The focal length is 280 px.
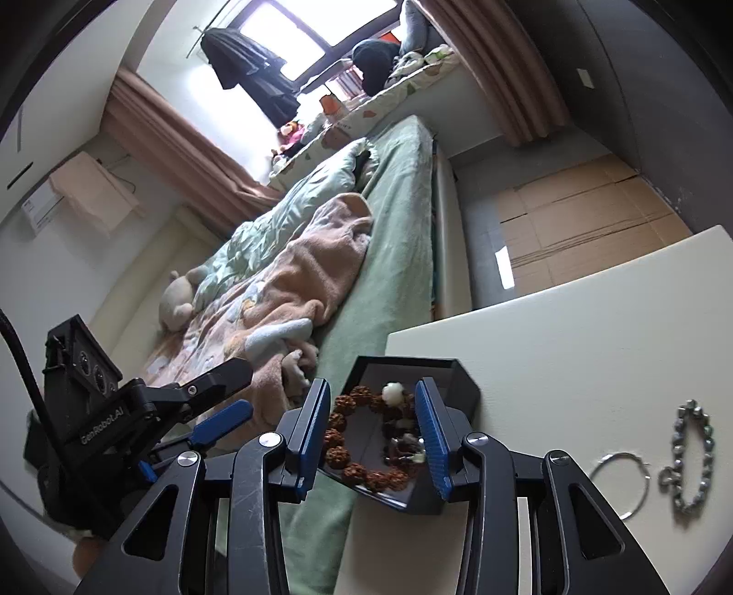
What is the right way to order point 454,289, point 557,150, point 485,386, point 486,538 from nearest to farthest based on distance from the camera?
point 486,538
point 485,386
point 454,289
point 557,150

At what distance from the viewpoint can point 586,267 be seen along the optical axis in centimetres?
64.1

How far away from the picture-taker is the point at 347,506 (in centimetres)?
23.0

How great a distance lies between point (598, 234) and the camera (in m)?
0.655

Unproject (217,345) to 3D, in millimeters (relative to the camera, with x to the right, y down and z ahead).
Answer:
(-329, 65, 540)

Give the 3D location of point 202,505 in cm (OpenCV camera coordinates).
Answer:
(-4.3, 4.9, 5.0)

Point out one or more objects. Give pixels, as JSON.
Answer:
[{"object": "thin silver hoop ring", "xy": [623, 483]}, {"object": "silver chain-link bracelet", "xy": [694, 462]}]

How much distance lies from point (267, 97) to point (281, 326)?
6.505 ft

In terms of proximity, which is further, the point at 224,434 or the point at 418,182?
the point at 418,182

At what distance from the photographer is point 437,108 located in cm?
120.2

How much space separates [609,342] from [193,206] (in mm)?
2590

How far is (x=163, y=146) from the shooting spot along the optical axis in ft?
4.510

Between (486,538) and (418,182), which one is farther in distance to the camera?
(418,182)

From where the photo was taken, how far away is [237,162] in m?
1.633

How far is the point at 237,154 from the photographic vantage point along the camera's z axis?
5.547ft

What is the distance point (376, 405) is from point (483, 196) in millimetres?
1250

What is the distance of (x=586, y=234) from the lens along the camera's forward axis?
2.268 feet

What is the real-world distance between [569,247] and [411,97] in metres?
1.144
